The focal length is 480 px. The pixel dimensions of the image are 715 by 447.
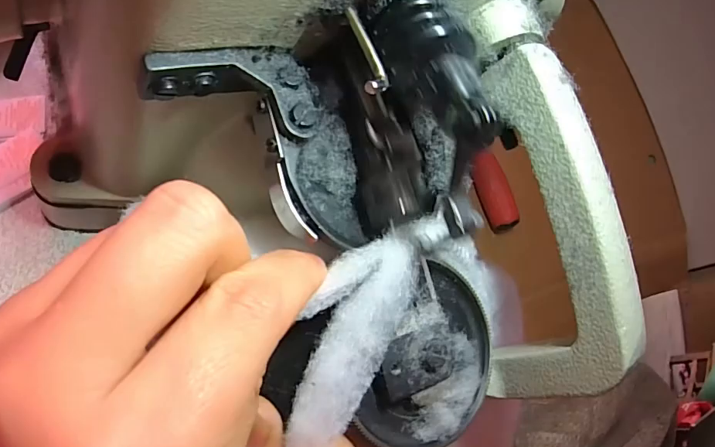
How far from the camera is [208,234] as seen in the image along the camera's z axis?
82 mm

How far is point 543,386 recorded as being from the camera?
141 mm

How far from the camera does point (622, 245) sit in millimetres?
121

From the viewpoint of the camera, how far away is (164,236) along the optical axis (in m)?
0.076

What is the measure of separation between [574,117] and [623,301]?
5.1cm

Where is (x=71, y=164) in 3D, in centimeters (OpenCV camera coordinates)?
(-12.2, -3.0, 18.0)

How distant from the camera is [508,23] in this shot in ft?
0.424

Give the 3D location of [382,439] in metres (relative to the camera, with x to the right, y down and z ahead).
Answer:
(0.010, 0.060, 0.125)

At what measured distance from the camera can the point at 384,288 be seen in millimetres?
124

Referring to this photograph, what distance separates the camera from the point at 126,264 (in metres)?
0.071

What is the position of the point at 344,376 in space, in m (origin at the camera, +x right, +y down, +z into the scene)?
(-0.002, 0.038, 0.115)

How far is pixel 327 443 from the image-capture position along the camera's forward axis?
0.370 feet

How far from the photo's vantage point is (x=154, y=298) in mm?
73
